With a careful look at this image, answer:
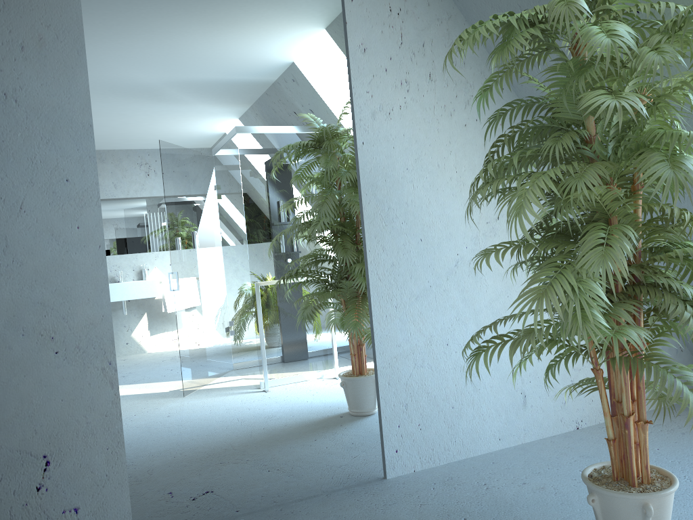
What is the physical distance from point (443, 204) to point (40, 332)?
1814mm

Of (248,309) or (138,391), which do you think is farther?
(248,309)

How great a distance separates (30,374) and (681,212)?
232 centimetres

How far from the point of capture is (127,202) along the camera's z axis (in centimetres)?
235

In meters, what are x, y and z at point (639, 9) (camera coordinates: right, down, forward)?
(0.85, -0.73, 1.75)

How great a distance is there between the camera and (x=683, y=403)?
1.62 metres

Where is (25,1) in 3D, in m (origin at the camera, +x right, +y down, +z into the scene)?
(-1.18, -0.95, 2.21)

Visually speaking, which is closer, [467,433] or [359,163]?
[359,163]

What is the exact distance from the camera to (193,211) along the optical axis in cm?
245

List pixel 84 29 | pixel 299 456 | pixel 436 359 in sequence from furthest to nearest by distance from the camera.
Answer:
pixel 436 359 → pixel 299 456 → pixel 84 29

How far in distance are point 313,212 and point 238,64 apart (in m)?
0.70

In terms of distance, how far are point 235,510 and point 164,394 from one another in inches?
22.9

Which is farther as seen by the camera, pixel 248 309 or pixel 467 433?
pixel 467 433

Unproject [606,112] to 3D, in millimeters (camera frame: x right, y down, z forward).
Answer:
(771, -439, 1783)

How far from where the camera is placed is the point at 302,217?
2.63 meters

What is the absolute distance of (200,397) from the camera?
8.03 ft

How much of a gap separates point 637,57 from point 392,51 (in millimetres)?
1409

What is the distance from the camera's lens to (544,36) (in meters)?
1.95

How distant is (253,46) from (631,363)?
1902 mm

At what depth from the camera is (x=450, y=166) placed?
2.91 m

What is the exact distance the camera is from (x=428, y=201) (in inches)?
113

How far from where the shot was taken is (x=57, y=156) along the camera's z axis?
7.36 ft

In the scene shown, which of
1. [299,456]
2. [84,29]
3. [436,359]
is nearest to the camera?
[84,29]
